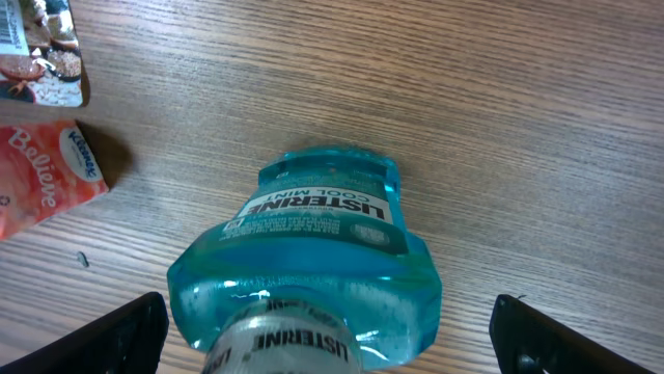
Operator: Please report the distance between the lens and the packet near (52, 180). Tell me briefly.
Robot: 18.4 cm, roughly.
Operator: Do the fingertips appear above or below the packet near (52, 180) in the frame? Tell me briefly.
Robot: The fingertips appear below the packet near (52, 180) in the frame.
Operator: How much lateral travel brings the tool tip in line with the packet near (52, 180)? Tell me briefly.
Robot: About 15.4 cm to the left.
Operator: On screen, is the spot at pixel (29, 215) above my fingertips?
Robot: Yes.
